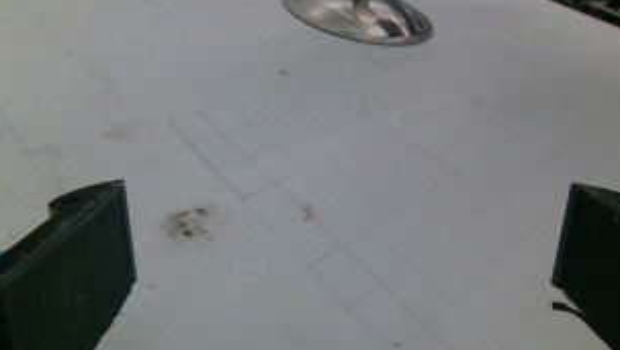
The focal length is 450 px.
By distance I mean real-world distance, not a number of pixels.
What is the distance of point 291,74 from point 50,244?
264 mm

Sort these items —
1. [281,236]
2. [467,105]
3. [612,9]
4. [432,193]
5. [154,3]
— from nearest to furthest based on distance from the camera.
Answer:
[281,236], [432,193], [467,105], [154,3], [612,9]

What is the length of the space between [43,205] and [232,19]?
241 mm

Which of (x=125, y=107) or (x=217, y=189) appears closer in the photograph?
(x=217, y=189)

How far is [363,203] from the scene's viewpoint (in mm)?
225

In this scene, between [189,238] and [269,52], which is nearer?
[189,238]

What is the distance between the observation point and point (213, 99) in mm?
273

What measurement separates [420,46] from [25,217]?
341mm

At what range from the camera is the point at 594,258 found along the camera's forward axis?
0.246ft

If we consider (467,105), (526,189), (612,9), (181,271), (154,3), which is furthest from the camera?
(612,9)

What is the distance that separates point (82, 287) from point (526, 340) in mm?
172

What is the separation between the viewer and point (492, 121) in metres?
0.317

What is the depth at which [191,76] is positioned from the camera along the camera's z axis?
288 millimetres

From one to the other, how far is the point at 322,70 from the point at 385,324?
0.682ft

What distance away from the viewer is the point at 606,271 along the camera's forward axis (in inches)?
2.88

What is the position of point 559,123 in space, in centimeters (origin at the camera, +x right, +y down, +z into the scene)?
(18.7, -3.8, 33.6)

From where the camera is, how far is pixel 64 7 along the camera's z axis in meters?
0.334

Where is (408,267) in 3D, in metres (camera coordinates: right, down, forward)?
(0.043, 0.041, 0.198)

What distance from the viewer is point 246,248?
188 millimetres

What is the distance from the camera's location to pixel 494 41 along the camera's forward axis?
452 millimetres

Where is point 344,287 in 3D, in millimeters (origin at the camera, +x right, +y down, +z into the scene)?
(14, 46, 183)

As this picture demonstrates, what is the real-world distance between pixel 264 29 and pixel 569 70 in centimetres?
29.5

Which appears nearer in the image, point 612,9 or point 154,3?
point 154,3
